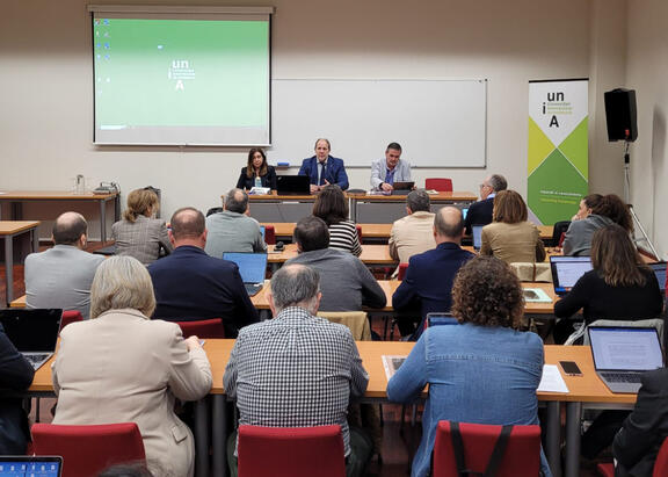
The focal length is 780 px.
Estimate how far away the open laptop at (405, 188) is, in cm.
875.8
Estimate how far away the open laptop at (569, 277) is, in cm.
465.6
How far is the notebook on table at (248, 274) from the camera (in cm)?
491.4
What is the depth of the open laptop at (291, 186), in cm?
843.0
